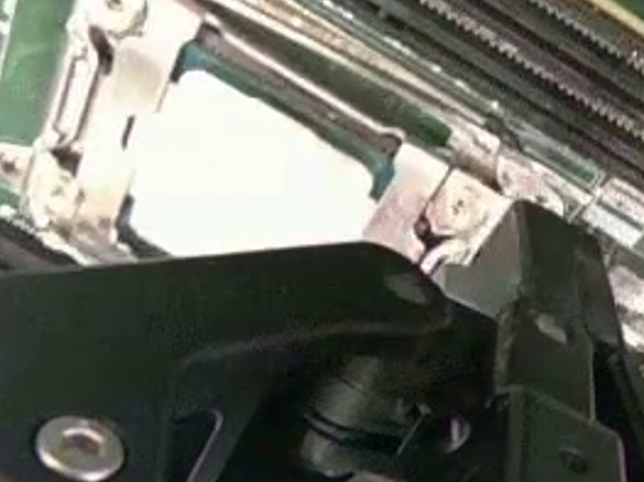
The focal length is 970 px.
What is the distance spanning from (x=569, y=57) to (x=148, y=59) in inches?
2.94

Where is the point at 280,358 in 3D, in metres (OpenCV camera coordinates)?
(-0.004, 0.012, 0.096)

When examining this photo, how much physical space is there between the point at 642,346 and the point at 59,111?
122mm

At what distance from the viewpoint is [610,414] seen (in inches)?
4.47

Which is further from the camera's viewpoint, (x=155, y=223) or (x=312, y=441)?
(x=155, y=223)

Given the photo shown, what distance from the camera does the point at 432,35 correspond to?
6.48 inches

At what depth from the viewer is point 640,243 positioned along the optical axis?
0.176m

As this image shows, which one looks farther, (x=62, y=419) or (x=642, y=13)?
(x=642, y=13)

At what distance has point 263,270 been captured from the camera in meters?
0.104

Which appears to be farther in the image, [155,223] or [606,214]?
[155,223]

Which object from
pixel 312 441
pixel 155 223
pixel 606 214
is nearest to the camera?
pixel 312 441

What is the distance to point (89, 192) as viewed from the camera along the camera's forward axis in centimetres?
20.4

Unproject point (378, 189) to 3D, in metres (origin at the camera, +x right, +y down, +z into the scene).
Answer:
(0.011, -0.009, 0.180)

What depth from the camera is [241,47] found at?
17.6cm

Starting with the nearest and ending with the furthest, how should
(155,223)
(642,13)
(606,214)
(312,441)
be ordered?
(312,441)
(642,13)
(606,214)
(155,223)

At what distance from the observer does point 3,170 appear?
0.710ft

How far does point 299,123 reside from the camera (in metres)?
0.178

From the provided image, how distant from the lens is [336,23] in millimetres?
171

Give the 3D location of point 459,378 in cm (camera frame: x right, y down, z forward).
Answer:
(1.7, 1.7, 11.5)

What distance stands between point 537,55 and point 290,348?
0.278ft

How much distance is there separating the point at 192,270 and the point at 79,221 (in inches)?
4.60

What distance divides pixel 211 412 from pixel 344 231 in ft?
0.319

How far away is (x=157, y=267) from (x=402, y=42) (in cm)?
8.5
